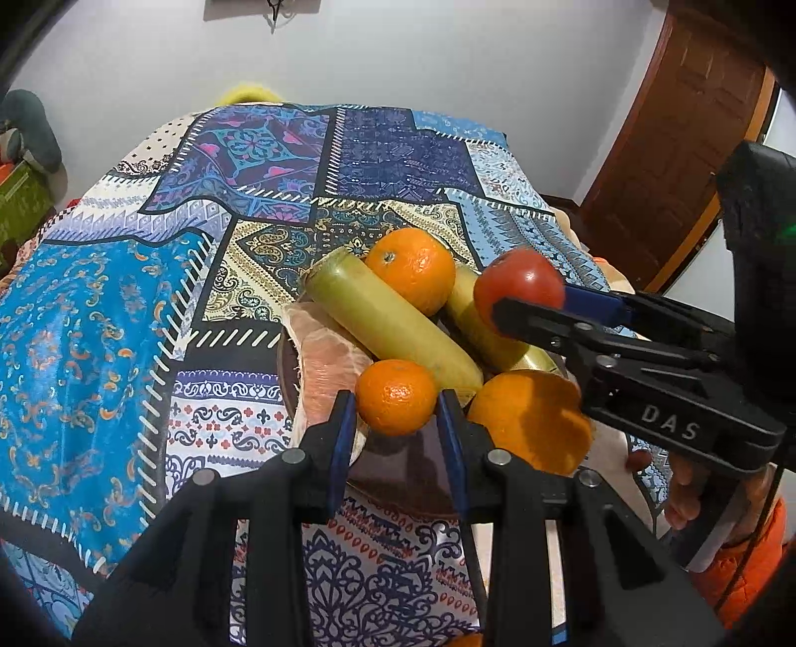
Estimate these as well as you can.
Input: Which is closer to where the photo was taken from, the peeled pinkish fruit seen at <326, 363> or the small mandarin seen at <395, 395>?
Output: small mandarin
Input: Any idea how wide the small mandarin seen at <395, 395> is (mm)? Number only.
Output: 32
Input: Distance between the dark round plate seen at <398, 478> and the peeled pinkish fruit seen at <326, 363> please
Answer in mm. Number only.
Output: 68
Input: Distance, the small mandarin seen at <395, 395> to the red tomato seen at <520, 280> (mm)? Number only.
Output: 81
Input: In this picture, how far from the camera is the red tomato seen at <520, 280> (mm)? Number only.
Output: 139
